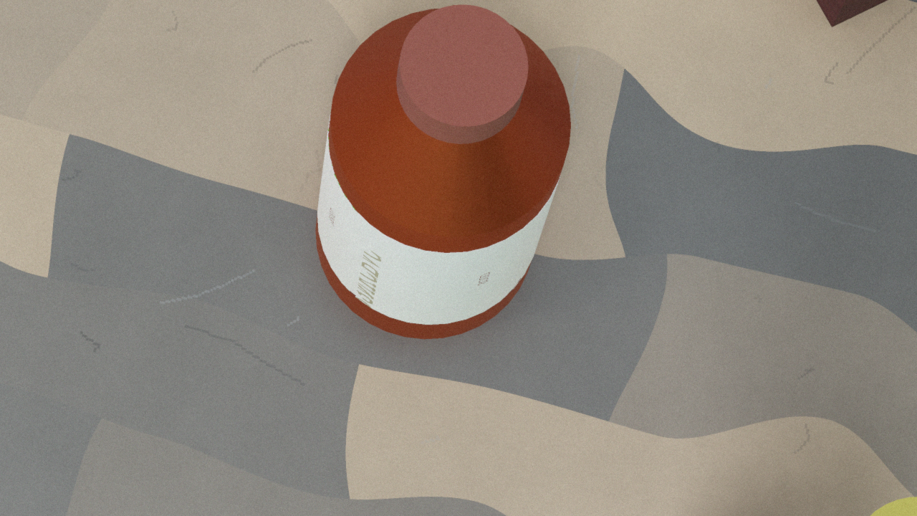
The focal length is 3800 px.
Need depth of the bottle seen at (439, 170) from the camera. Give it in centimeters.
90.0cm

Find the depth of the spot at pixel (842, 15). Give it in centimeters.
103.1cm

Tell me the distance from the viewpoint to the spot at pixel (690, 0). Give it in centimeters.
103.7cm

dist the spot at pixel (576, 115) to the spot at pixel (359, 61), in centimeters?
12.1cm

How far off is the spot at pixel (884, 123) from whoever took this picture, in centimeters?
103.1cm

Tell me how far into the scene the spot at pixel (576, 115) sits, measured from the camera. Give it in centimeters.
102.6cm

So how far away from us is the spot at pixel (359, 61) in this picture, in centimeters?
91.9cm

Give an estimate of the distance between the bottle seen at (439, 170) and the spot at pixel (884, 123). Give it in centimeters.
17.9cm

